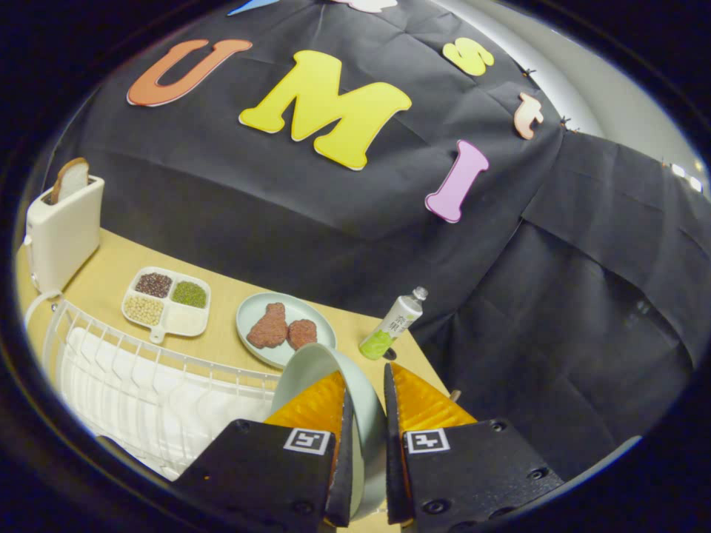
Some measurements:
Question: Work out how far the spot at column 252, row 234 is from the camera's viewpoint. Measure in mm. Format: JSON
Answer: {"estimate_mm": 548}

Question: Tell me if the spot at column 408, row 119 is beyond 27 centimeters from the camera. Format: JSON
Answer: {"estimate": true}

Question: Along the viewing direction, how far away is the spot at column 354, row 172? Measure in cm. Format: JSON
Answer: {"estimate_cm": 54.7}

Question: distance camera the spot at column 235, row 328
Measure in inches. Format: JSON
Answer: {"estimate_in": 15.4}

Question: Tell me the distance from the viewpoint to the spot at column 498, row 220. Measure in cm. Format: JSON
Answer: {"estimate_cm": 77.3}

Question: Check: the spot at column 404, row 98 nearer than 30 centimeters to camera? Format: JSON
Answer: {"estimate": false}

